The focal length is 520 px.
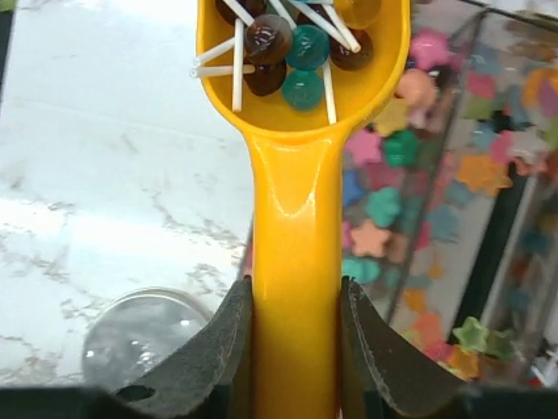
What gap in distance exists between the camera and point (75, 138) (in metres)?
0.314

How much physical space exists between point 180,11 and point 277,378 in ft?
0.815

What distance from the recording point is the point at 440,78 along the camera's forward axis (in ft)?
0.925

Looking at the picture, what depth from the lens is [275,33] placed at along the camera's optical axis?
138 mm

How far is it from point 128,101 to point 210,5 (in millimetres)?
183

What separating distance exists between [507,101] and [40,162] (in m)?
0.278

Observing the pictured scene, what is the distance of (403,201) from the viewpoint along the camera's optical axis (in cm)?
29.5

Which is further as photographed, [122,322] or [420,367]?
[122,322]

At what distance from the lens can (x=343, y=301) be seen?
0.125 m

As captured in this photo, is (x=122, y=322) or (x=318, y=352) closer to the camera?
(x=318, y=352)

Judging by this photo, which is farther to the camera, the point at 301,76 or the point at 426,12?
the point at 426,12

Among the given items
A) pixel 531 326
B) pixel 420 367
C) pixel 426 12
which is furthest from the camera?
pixel 531 326

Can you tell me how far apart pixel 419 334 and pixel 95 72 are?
248 mm

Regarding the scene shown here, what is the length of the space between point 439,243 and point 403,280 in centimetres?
4.2

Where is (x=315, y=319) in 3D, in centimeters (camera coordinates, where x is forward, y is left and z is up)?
(12.5, -0.9, -2.7)

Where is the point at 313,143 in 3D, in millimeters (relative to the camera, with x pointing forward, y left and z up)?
(126, -9, 16)

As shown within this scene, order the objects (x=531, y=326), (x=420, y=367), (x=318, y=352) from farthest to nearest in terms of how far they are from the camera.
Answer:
1. (x=531, y=326)
2. (x=318, y=352)
3. (x=420, y=367)

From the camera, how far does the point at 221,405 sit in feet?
0.239

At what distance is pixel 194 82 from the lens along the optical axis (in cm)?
31.0

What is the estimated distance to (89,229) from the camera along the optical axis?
0.317 metres

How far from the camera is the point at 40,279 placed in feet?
1.049

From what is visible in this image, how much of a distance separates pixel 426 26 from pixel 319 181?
19.5 cm

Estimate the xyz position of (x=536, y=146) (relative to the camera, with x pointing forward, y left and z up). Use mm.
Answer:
(295, -152, 37)
